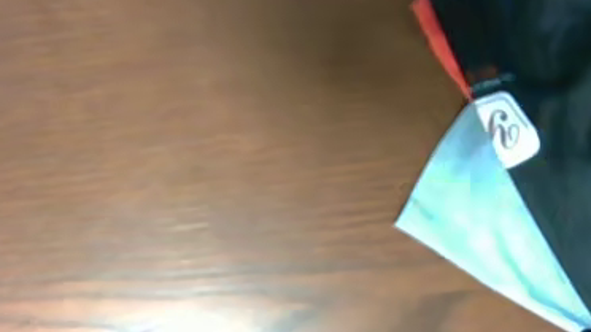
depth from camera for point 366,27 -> 267mm.
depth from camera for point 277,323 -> 258mm.
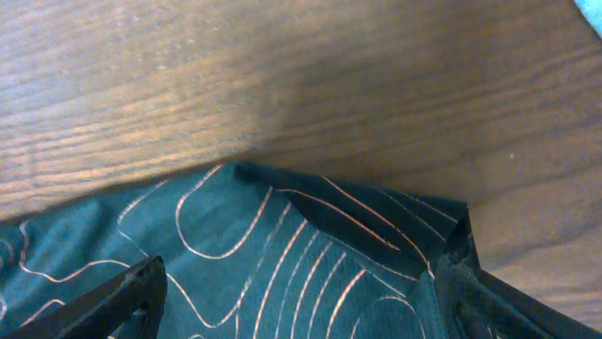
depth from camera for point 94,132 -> 165mm.
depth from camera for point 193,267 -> 151mm.
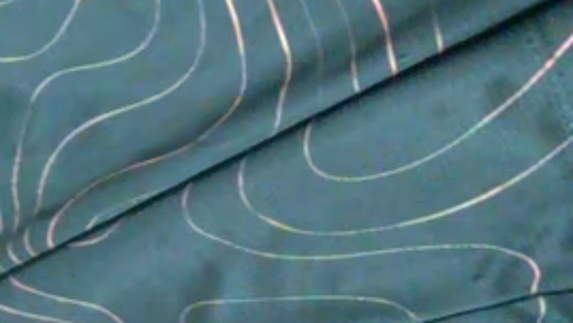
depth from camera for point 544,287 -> 190mm.
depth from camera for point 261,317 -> 217mm.
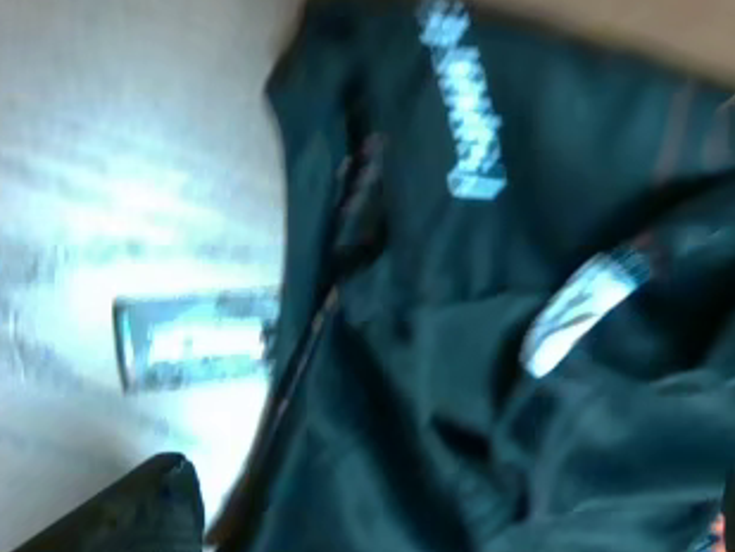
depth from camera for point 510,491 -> 262mm.
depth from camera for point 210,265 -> 235mm.
